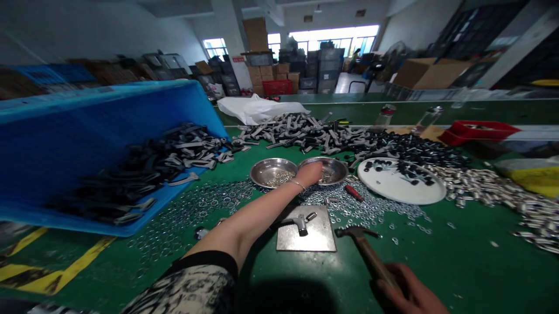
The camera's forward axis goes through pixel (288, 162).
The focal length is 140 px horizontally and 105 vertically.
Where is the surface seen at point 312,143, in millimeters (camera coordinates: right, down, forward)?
(128, -132, 723)

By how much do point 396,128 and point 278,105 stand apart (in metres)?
0.799

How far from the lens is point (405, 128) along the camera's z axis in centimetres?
83.9

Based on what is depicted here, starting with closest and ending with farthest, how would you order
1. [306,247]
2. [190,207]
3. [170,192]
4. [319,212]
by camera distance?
[306,247] < [319,212] < [190,207] < [170,192]

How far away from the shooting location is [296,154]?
0.708m

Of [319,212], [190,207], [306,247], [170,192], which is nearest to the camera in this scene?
[306,247]

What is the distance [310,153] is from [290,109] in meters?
0.558

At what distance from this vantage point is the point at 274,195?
0.303 metres

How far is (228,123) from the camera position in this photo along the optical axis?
1.266 m

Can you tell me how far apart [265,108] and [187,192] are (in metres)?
0.775

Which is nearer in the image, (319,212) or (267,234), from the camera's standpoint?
(267,234)

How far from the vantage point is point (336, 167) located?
0.528 meters

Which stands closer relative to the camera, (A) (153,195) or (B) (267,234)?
(B) (267,234)

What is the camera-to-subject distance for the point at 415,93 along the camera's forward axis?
3.924ft

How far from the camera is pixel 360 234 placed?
0.351 m

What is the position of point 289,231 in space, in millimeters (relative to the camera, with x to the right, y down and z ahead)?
(5, 252, 372)

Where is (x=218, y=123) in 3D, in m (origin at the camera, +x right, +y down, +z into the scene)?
(-0.340, -0.254, 0.663)

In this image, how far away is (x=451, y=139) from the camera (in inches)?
27.17

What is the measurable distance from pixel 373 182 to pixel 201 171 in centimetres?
71.7

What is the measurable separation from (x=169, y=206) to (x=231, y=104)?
0.951 meters

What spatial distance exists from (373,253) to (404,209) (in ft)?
0.717

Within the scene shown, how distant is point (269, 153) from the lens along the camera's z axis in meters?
0.722

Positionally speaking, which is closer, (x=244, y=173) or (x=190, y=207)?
(x=190, y=207)
